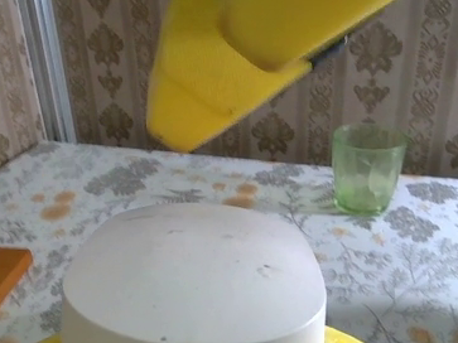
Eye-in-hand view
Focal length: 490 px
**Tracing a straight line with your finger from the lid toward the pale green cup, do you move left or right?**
Right.

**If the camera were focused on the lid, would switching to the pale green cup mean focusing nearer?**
No.

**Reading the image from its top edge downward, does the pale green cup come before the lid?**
Yes.

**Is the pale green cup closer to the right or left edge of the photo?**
Right.

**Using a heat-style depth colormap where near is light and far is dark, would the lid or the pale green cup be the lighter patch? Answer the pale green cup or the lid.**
The lid.

